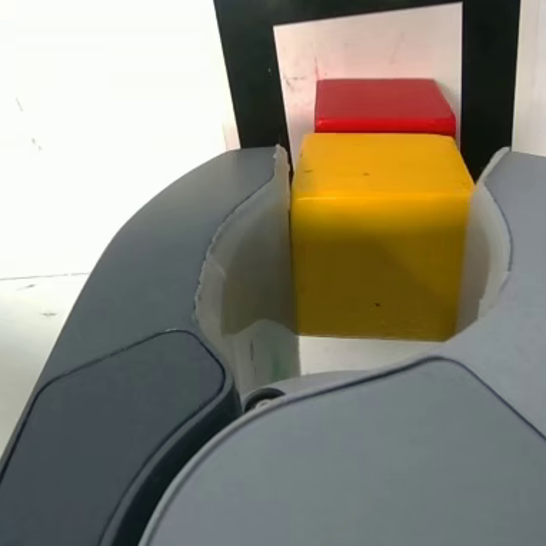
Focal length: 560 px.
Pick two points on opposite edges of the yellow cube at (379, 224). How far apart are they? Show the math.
True size ≈ 5.0 cm
Edge pixels: (375, 336), (384, 134)
Size in the image = √((384 − 375)² + (336 − 134)²) = 202 px
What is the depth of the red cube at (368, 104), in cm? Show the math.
True size ≈ 3.9 cm
Edge pixels: (316, 103), (451, 108)
Size in the image = √((451 − 316)² + (108 − 103)²) = 135 px
Depth = focal length × true size ÷ size in the image = 560 × 3.9 ÷ 135 = 16.2 cm
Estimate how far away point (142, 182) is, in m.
0.215
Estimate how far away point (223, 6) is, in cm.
18.2
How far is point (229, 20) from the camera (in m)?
0.184
